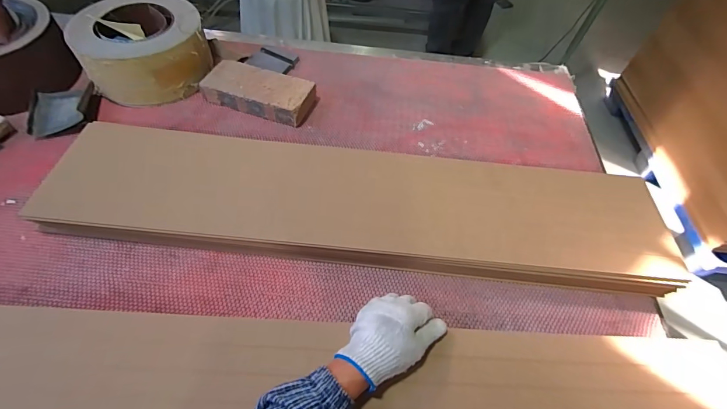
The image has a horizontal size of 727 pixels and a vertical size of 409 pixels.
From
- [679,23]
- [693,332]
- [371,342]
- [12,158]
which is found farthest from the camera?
[679,23]

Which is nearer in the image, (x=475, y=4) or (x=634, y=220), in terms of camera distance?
(x=634, y=220)

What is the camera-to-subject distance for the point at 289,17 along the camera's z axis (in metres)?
1.53

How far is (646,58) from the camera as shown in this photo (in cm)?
172.0

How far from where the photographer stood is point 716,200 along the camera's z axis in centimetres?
138.4

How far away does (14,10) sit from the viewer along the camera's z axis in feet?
2.39

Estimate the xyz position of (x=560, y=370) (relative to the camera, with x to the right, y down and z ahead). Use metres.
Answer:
(0.261, 0.219, 0.469)

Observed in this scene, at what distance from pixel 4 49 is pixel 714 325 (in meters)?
2.35

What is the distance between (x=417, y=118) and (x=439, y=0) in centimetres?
143.1

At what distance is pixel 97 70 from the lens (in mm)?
702

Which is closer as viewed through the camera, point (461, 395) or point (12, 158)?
point (461, 395)

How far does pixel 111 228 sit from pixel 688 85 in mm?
2114

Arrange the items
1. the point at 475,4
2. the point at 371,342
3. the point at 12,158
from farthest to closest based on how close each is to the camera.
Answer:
the point at 475,4 → the point at 12,158 → the point at 371,342

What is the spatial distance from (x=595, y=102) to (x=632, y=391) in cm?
215.1

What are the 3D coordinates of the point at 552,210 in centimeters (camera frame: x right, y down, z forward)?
(31.3, 0.9, 58.7)

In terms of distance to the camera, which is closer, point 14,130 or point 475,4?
point 14,130

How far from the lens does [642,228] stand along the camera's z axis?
1.925ft

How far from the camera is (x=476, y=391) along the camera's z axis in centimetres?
46.1

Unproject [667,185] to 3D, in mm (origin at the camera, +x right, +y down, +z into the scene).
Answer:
(1369, -85, 1597)

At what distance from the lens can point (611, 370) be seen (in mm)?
473

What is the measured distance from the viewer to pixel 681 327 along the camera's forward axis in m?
1.43

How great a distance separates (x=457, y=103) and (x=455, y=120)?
5.3 centimetres

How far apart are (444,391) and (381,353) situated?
0.12 metres
